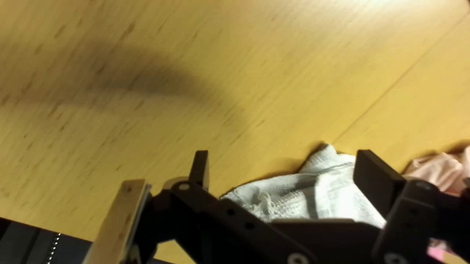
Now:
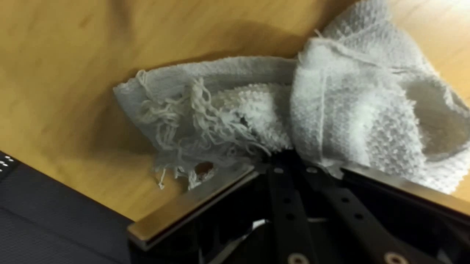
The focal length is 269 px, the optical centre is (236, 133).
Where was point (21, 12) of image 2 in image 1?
[76, 170]
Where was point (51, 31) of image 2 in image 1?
[93, 176]
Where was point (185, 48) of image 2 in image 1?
[166, 171]
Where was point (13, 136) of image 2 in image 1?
[64, 228]
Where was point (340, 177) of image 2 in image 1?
on the gripper
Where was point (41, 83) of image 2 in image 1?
[85, 199]
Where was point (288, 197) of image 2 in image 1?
on the gripper
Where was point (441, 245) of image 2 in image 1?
on the gripper
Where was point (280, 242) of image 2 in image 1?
on the gripper
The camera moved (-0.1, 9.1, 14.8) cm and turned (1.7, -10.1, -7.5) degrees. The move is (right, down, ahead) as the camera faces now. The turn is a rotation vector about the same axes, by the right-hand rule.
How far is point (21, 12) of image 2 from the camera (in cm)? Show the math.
Same point in image 1: (76, 170)
Lens distortion: small
With the camera's turn undone = (76, 170) rotated by (-1.7, 10.1, 7.5) degrees = (131, 158)
Disparity in y = 158 − 12 = 146 px
Pixels from centre = 158 − 133 = 25 px
Depth = (focal length × move down − pixels from centre × move ahead) / disparity = (269 × 9.1 − 25 × 14.8) / 146 = (2447.9 − 370) / 146 = 2077.9 / 146 = 14.2 cm
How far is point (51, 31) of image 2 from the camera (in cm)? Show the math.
Same point in image 1: (93, 176)
Lens distortion: small
With the camera's turn undone = (93, 176) rotated by (-1.7, 10.1, 7.5) degrees = (144, 166)
Disparity in y = 166 − 31 = 135 px
Pixels from centre = 166 − 133 = 33 px
Depth = (focal length × move down − pixels from centre × move ahead) / disparity = (269 × 9.1 − 33 × 14.8) / 135 = (2447.9 − 488.4) / 135 = 1959.5 / 135 = 14.5 cm
